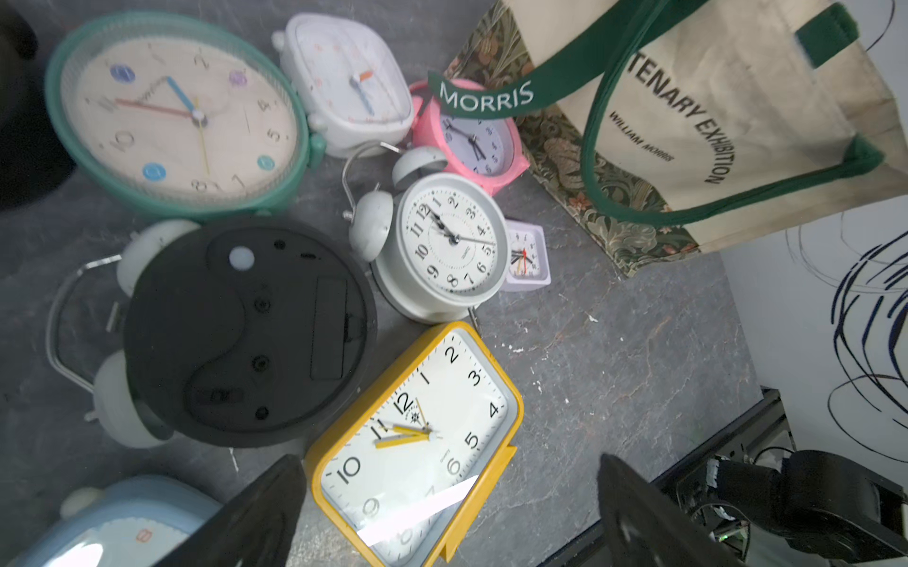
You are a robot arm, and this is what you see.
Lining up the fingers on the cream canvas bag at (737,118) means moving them 20.9cm to the right and 8.6cm up.
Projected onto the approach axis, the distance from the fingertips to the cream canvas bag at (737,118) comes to 19.6cm.
